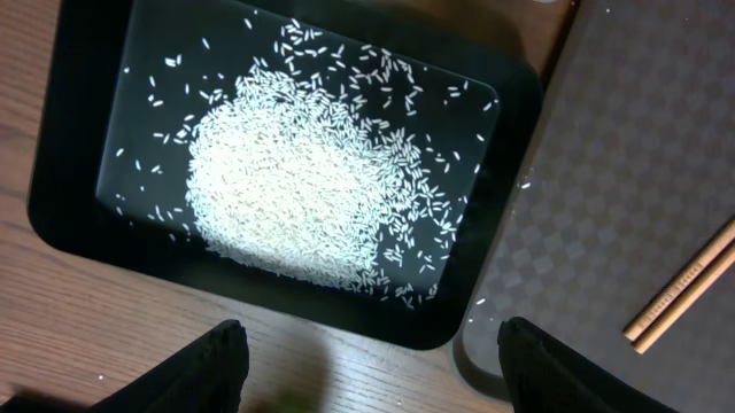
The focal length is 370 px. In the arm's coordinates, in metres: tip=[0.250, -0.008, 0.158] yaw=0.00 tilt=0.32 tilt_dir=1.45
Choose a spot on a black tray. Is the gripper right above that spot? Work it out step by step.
Black tray: pixel (83, 228)
Going straight down, the gripper lands at: (359, 221)
Offset right in the picture ≈ -0.182 m
Offset up in the picture ≈ -0.003 m
Picture right, in the arm's axes = (cos(yaw), sin(yaw)) = (cos(0.00), sin(0.00)) = (1.000, 0.000)
Picture up, in the arm's axes = (-sin(yaw), cos(yaw)) = (0.000, 1.000)
Move = offset right × picture right + offset up × picture up = -0.182 × (1.000, 0.000) + (-0.003) × (0.000, 1.000) = (-0.182, -0.003) m
Goal = tip + move = (0.250, -0.008) + (-0.182, -0.003) = (0.068, -0.011) m
Length of the move = √((-0.182)² + (-0.003)²) = 0.182 m
Lined up (within 0.02 m)? 0.182 ≥ 0.02, so no
